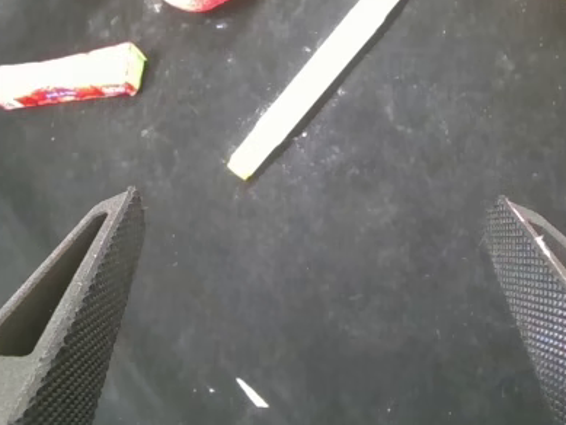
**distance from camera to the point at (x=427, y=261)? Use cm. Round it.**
24

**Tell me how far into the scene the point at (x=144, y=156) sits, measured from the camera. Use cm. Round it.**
32

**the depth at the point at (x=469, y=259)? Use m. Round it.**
0.24

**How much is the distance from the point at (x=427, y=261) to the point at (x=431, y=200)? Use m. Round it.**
0.03

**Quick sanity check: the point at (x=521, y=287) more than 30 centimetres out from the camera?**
No

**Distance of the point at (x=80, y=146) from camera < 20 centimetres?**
No

